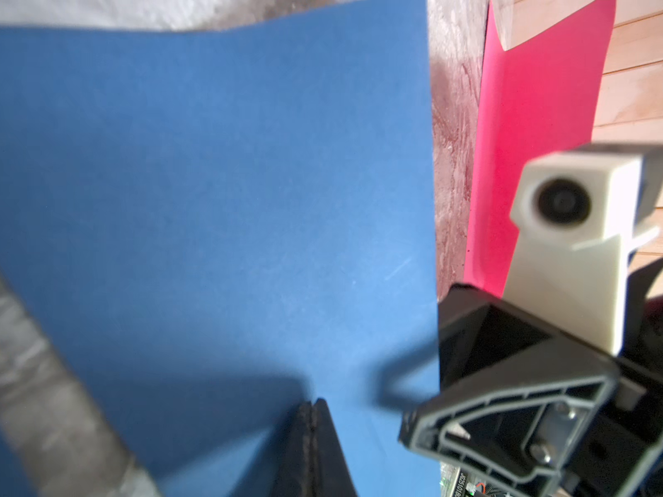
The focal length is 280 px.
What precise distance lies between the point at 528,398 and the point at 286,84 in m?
0.131

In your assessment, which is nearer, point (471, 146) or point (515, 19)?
point (471, 146)

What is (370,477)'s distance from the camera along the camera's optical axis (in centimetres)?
12.1

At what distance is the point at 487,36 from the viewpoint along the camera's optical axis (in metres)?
0.275

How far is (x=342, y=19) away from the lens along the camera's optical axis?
2.84 inches

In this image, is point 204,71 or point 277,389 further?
point 277,389

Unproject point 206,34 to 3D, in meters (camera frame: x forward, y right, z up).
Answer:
(0.057, -0.026, 0.042)

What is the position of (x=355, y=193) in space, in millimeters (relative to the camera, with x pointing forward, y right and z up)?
(83, 7, 15)

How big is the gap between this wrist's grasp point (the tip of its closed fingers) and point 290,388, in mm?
16

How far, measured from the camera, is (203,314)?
63 mm

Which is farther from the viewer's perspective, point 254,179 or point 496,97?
point 496,97

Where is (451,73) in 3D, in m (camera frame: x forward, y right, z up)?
(0.199, 0.082, 0.114)

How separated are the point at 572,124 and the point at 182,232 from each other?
0.361m

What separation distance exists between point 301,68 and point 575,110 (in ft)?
1.074

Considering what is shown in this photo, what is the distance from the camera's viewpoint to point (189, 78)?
5.5 cm

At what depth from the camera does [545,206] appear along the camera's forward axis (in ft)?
0.407

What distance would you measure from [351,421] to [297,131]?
0.098 m

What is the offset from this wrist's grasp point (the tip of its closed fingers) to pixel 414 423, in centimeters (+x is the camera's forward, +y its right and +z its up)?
(0.5, 3.5, -0.7)

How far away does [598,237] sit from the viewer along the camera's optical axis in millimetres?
110

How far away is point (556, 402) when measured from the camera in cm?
11.1

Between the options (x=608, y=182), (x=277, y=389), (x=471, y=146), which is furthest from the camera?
(x=471, y=146)

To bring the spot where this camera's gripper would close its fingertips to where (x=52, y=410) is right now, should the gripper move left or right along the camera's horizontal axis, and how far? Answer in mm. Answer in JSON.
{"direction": "left", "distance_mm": 43}

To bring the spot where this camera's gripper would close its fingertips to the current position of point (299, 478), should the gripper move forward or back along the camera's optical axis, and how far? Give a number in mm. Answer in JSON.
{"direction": "back", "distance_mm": 32}

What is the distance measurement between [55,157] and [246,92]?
0.038 m

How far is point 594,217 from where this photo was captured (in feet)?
0.362

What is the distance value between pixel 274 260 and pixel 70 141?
45mm

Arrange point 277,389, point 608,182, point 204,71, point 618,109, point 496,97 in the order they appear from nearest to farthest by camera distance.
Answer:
point 204,71
point 277,389
point 608,182
point 496,97
point 618,109
